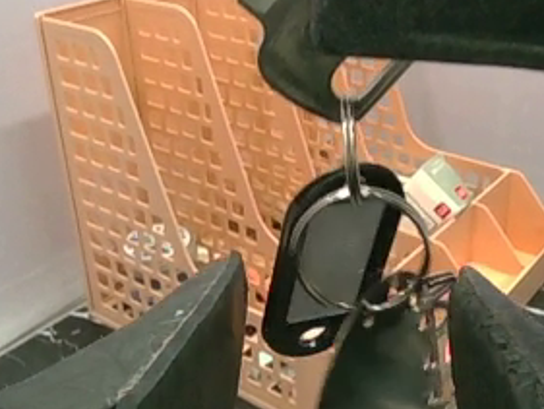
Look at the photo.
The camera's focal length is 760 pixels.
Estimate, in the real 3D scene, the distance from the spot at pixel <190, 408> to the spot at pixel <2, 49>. 59.2 cm
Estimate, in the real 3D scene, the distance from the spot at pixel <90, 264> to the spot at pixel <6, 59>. 18.5 cm
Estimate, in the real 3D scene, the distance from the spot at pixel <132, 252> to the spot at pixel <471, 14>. 55.6 cm
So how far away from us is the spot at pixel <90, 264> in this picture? 68.0 cm
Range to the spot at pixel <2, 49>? 63.8 cm
